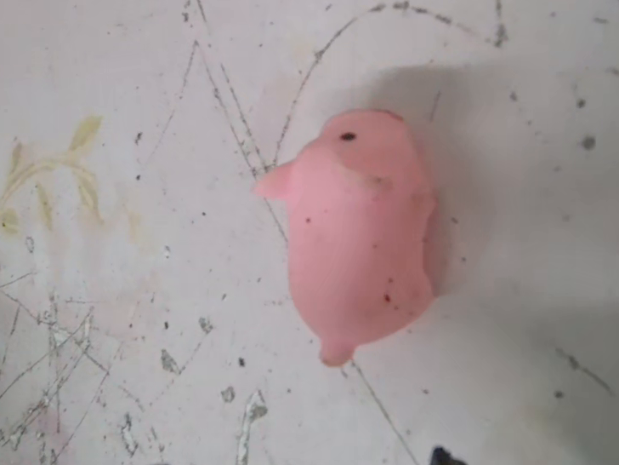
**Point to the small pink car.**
no small pink car in view

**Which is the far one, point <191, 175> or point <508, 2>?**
point <191, 175>

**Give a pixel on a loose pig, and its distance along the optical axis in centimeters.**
<357, 237>, 11.1 centimeters

